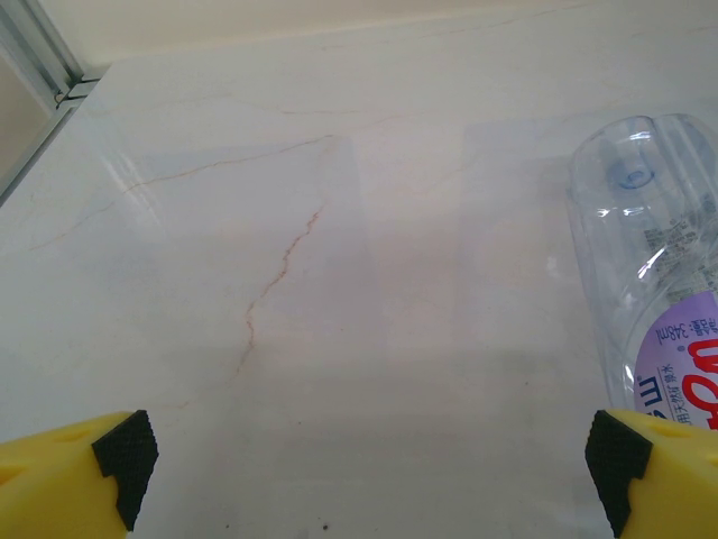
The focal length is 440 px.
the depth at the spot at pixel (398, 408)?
around 6.3in

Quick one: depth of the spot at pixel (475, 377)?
around 6.5in

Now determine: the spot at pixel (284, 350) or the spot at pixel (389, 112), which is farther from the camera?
the spot at pixel (389, 112)

